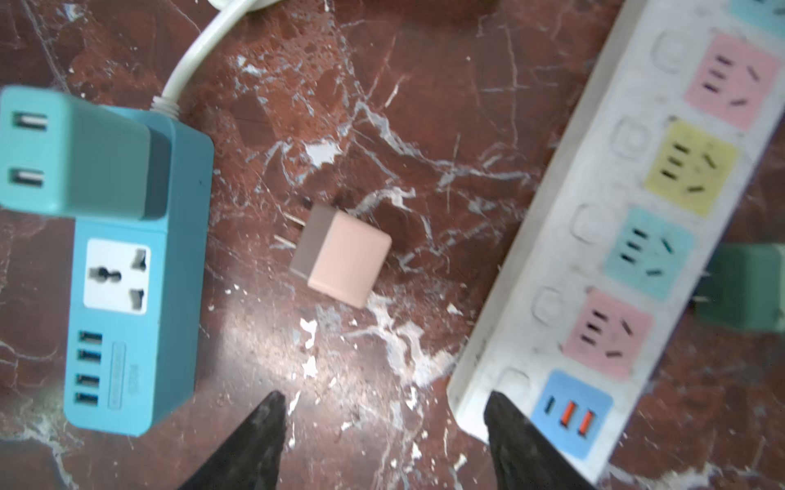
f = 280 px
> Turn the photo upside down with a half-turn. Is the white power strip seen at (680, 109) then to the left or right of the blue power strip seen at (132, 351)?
left
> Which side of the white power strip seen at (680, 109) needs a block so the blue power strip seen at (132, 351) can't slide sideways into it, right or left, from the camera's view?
left
